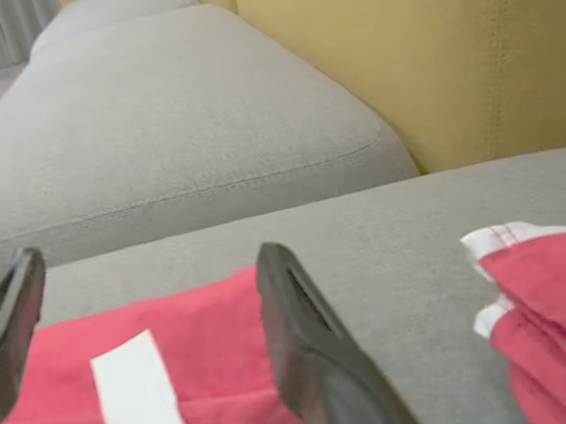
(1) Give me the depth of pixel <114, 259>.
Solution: ~34.4 cm
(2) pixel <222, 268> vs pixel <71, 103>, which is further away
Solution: pixel <71, 103>
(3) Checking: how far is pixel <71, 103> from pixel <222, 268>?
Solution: ~49.8 cm
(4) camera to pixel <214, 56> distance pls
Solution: ~80.5 cm
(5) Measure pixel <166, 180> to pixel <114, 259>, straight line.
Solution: ~17.1 cm
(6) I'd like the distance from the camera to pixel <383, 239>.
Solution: ~32.1 cm
